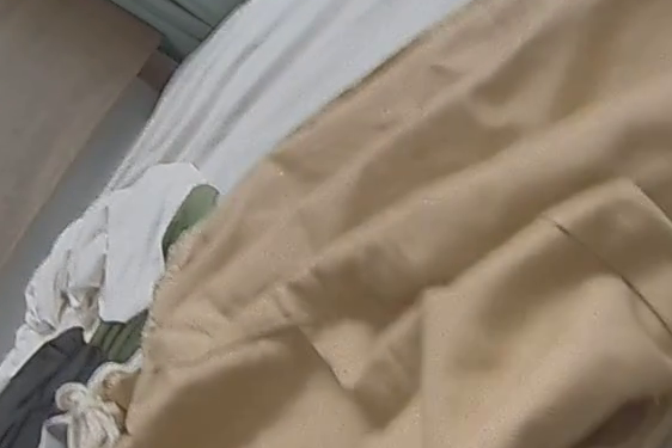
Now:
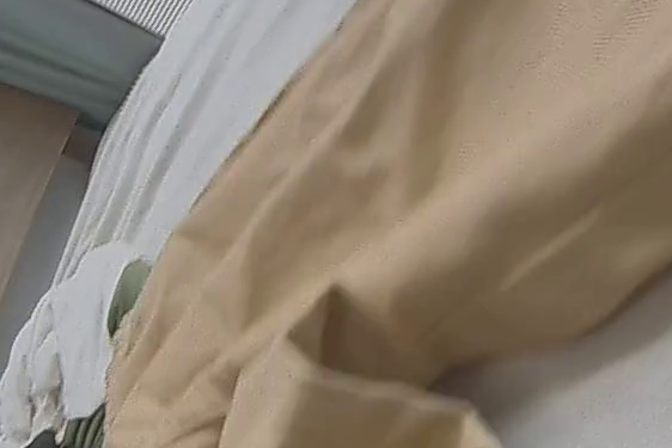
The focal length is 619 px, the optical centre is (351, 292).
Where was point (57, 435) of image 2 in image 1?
[86, 334]
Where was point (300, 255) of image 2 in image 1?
[413, 191]
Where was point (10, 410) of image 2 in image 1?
[40, 301]
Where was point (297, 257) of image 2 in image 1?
[408, 192]
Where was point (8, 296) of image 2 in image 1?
[53, 198]
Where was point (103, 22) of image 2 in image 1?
out of view
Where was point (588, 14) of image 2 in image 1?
out of view
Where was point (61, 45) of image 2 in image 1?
out of view
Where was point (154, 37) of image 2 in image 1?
out of view
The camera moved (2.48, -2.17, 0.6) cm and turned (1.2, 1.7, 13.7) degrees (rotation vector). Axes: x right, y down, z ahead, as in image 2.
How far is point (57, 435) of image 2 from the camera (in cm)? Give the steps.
Match in image 1: (86, 334)
Lens distortion: too large to triangulate
Estimated depth ≈ 52.0 cm
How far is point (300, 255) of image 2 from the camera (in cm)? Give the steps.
Match in image 1: (413, 191)
Lens distortion: small
Corrected for the turn = (413, 191) rotated by (-1.2, -1.7, -13.7) degrees = (371, 195)
Shift in x = 371 - 300 = 71 px
Pixels from centre = 371 - 351 = 20 px
Depth = (focal length × move right - pixels from centre × move ahead) / shift = (619 × 2.48 - 20 × 0.6) / 71 = (1535.12 - 12) / 71 = 1523.12 / 71 = 21.5 cm
